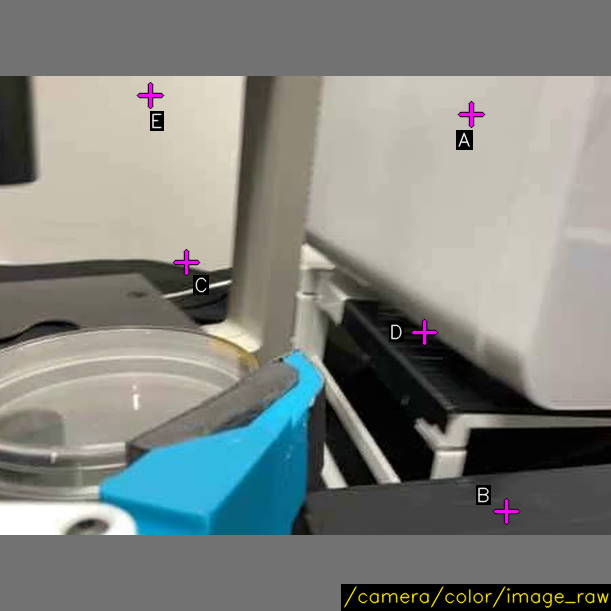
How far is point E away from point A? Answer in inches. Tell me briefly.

About 30.6in apart.

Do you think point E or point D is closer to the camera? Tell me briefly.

Closer: point D

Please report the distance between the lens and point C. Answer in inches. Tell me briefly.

Point C sits about 42.6in away.

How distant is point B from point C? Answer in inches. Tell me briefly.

I'd say 36.0in.

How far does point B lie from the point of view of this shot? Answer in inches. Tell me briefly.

That's 9.1in.

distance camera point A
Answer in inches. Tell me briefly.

It's about 12.1in away.

